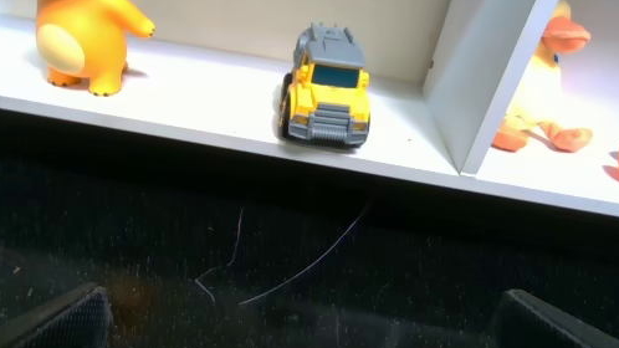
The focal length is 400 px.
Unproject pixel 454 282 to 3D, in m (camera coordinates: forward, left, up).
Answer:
(0.335, -0.118, -0.089)

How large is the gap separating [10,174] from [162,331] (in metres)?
0.234

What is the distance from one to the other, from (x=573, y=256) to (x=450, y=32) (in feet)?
0.790

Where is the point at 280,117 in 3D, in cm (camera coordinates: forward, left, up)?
(33.3, 2.5, 4.6)

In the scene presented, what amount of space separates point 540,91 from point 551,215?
0.165 meters

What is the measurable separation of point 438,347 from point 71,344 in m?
0.254

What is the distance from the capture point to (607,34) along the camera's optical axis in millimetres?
414

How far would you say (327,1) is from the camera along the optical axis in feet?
1.402

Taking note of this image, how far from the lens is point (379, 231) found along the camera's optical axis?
1.228 ft

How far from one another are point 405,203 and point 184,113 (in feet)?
0.785

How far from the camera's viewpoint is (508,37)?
26.9 cm

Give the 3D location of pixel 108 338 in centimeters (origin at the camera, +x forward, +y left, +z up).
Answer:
(23.5, 12.4, -10.2)

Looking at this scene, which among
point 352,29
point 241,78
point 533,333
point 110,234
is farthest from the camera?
point 352,29

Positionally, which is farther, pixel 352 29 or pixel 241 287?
pixel 352 29

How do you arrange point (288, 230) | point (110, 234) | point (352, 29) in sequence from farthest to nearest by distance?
point (352, 29)
point (288, 230)
point (110, 234)

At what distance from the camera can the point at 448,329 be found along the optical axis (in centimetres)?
29.1

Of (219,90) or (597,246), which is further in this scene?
(597,246)

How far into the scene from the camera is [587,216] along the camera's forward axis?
0.457 metres

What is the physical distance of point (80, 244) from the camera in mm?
296

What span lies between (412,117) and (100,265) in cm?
29.1

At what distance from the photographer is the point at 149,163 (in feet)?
1.324

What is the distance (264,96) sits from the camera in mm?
368

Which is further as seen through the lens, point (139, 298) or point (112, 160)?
point (112, 160)
